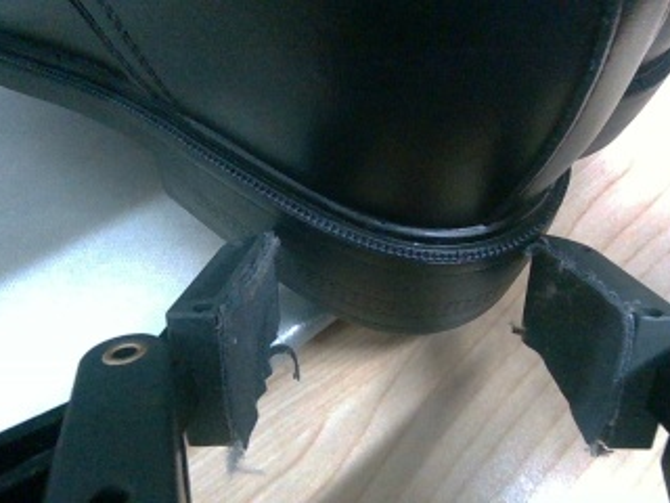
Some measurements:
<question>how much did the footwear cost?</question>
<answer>can't tell the price from a photo.</answer>
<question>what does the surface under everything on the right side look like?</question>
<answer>it has a light wood grain pattern with wavy lines.</answer>
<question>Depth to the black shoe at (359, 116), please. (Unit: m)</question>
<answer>0.082 meters</answer>
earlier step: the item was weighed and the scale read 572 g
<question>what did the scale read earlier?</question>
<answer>572 g</answer>
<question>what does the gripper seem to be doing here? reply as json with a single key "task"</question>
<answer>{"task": "reaching for the heel of a black shoe"}</answer>
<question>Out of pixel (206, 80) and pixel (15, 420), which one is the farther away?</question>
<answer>pixel (15, 420)</answer>
